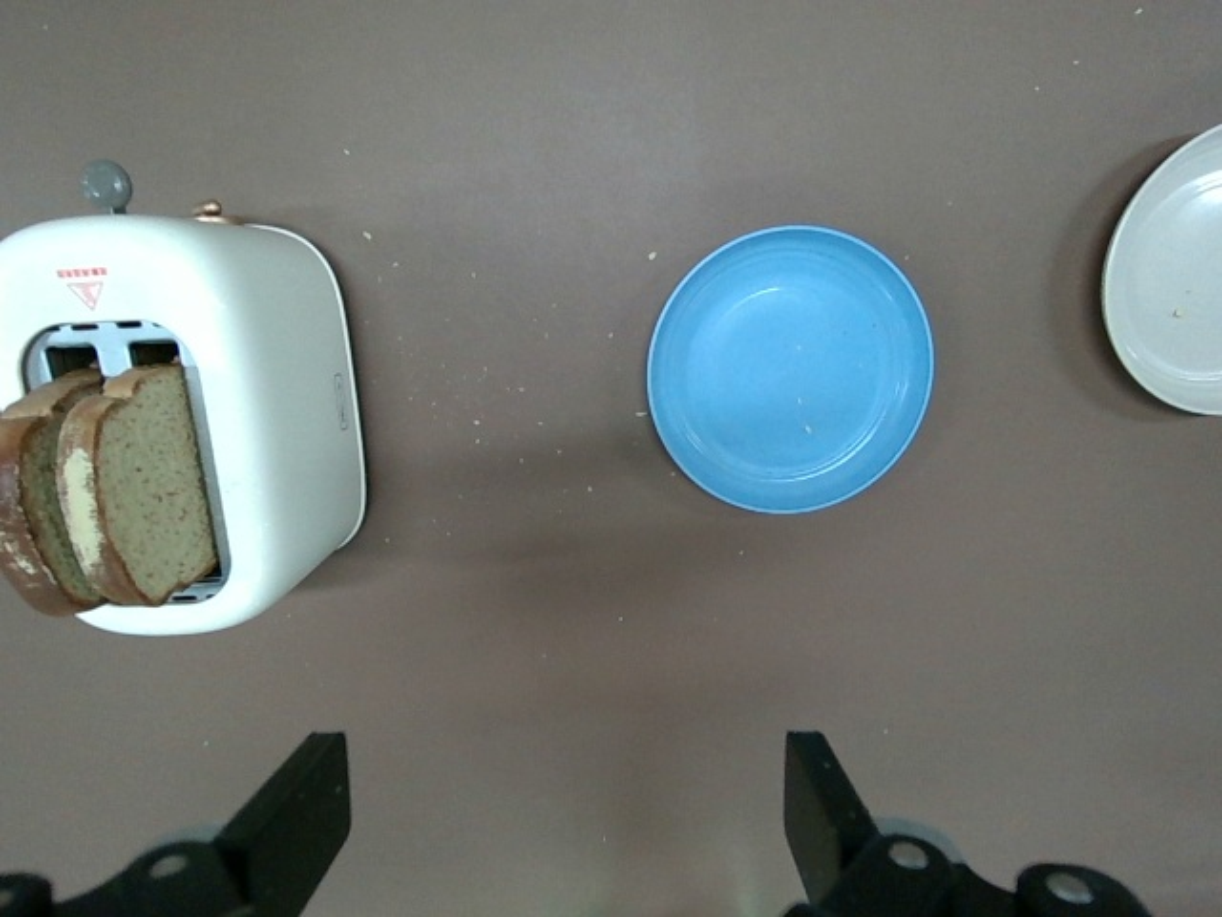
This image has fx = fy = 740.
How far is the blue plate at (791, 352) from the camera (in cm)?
51.4
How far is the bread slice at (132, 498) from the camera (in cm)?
34.4
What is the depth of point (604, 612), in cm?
57.7
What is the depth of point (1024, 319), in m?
0.526
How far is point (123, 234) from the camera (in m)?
0.356
